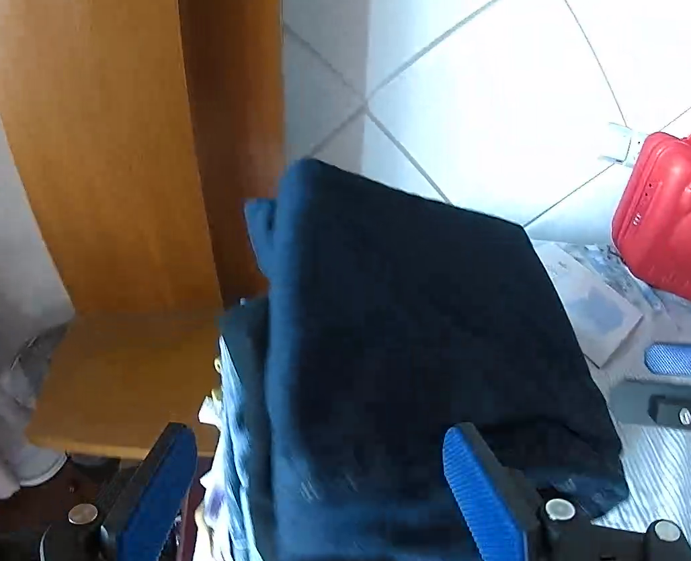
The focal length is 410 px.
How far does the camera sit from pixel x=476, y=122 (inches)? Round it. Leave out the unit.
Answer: 26
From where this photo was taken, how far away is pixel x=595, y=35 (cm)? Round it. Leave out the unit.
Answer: 55
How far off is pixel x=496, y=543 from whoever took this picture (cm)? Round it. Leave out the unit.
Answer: 7
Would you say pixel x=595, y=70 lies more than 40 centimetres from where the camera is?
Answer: Yes.
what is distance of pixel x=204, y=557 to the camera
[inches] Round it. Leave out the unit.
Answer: 10
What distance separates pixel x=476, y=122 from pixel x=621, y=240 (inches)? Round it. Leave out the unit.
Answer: 12
